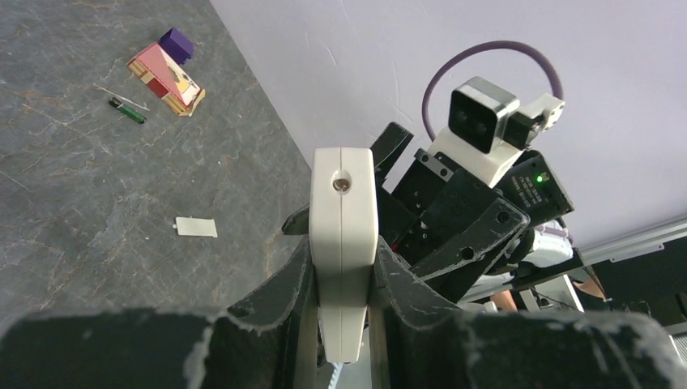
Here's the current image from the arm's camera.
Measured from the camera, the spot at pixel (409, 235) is 27.6 cm away.
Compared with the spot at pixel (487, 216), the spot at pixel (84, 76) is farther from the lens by 18.4 cm.
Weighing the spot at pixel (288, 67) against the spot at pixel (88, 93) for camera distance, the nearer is the spot at pixel (88, 93).
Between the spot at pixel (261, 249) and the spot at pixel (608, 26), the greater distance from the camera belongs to the spot at pixel (608, 26).
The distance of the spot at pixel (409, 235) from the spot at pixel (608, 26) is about 66.0 cm.
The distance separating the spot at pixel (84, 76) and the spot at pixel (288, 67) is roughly 44.6 cm.
